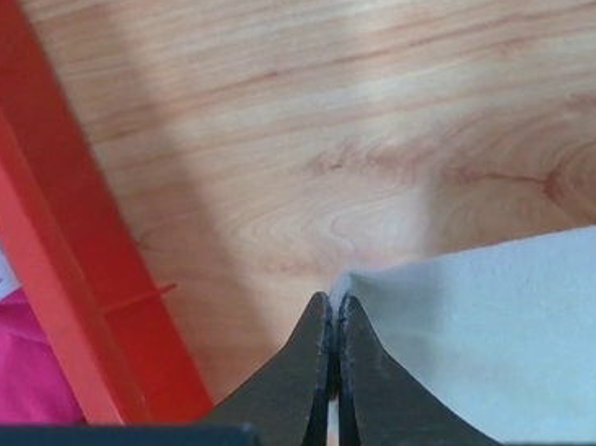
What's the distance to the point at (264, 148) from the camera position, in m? 0.254m
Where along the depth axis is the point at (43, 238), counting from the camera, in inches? 7.9in
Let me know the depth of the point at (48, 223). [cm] 20.5cm
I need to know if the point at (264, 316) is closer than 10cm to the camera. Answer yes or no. No
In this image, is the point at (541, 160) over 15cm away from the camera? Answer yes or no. Yes
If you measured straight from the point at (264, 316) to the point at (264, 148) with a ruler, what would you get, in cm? 6.8cm
